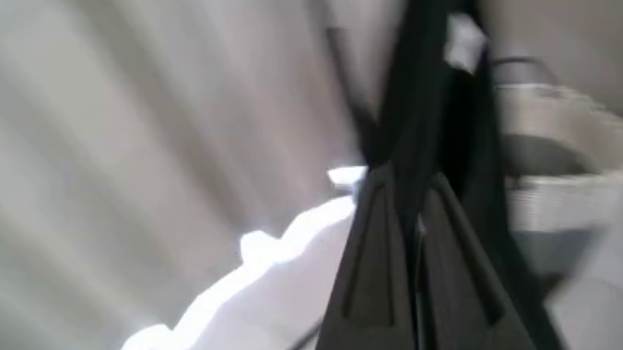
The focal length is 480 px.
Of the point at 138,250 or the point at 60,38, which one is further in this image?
the point at 138,250

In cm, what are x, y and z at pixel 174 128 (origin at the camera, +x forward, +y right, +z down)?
(117.0, -31.9, -10.8)

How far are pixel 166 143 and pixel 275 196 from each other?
34.7 centimetres

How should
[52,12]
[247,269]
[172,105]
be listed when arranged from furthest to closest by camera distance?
[247,269]
[172,105]
[52,12]

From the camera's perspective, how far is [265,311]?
4.324 feet

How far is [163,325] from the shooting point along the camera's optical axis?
135.1cm

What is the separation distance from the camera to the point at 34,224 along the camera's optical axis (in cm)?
108.6

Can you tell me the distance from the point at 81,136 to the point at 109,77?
0.139 meters

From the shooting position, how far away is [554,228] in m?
0.854

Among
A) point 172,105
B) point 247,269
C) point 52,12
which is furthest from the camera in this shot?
point 247,269

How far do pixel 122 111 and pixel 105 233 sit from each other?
294mm

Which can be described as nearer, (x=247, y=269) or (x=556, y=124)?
(x=556, y=124)

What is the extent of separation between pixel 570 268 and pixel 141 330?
1084mm

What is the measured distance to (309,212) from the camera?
1474mm

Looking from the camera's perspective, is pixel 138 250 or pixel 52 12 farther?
pixel 138 250

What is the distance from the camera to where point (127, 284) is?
48.36 inches

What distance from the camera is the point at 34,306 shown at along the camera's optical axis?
3.744ft

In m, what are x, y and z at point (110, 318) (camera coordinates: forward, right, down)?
(1.268, -0.510, 0.370)

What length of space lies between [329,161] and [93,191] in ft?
2.098

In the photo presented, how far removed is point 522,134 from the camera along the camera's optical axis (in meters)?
1.079

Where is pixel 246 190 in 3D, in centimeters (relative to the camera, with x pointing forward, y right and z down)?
(132.2, -17.2, 4.3)

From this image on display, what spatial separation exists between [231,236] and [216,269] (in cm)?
10.7

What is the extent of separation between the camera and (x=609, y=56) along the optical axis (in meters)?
1.371
